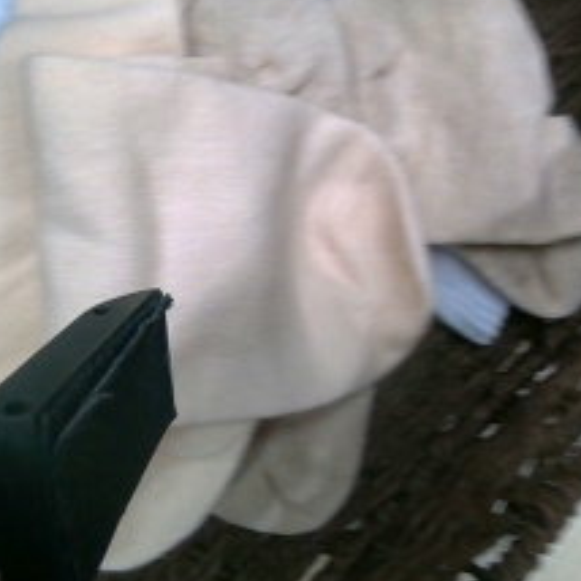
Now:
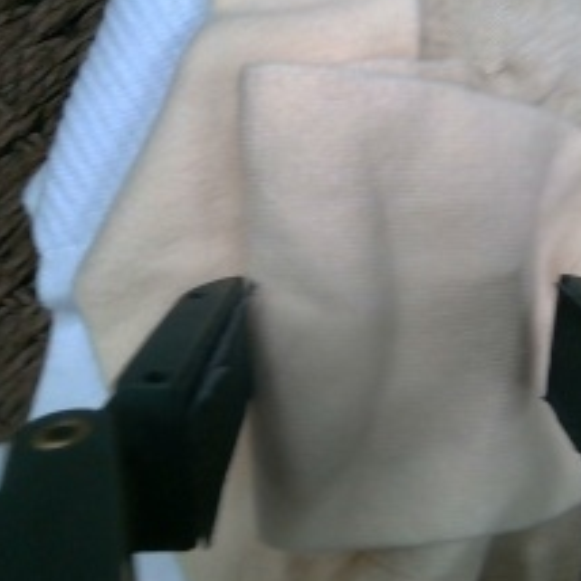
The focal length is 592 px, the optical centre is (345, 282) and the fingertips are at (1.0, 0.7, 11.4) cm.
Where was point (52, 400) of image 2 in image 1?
out of view
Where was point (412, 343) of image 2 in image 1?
[174, 273]
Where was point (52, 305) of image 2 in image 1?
out of view
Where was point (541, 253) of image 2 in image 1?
[306, 212]
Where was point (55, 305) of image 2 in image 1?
out of view
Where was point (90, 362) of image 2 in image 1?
out of view
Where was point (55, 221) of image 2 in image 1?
out of view
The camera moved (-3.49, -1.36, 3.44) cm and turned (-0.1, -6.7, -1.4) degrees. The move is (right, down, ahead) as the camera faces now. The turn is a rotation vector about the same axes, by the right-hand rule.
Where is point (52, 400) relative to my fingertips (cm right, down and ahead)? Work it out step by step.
Match in image 1: out of view, so can't triangulate
Depth by eye ≈ 12.7 cm
Right of the camera = (x - centre x) * depth / focal length = (52 - 345) * 12.7 / 592 = -6.3 cm
Down from the camera = (y - centre y) * depth / focal length = (400 - 282) * 12.7 / 592 = 2.5 cm
From the fingertips = (right, down, depth) - fingertips = (-6.3, 2.5, 12.7) - (1.0, 0.7, 11.4) = (-7.3, 1.8, 1.3) cm
Between the fingers? no
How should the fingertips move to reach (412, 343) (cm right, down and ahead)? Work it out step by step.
Match in image 1: (174, 273)
Lens distortion: small
Without the rotation = (174, 273) rotated by (0.1, 6.7, 1.4) degrees = (247, 269)
Parallax in x = 247 - 412 = -165 px
Pixels from centre = 247 - 345 = -98 px
Depth = (focal length * move right - pixels from centre * move ahead) / parallax = (592 * (-3.49) - (-98) * 3.44) / (-165) = (-2066.08 - (-337.12)) / (-165) = -1728.96 / (-165) = 10.5 cm
Right of the camera = (x - centre x) * depth / focal length = (412 - 345) * 10.5 / 592 = 1.2 cm
Down from the camera = (y - centre y) * depth / focal length = (343 - 282) * 10.5 / 592 = 1.1 cm
From the fingertips = (right, down, depth) - fingertips = (1.2, 1.1, 10.5) - (1.0, 0.7, 11.4) = (0.2, 0.4, -0.9) cm
Between the fingers? yes
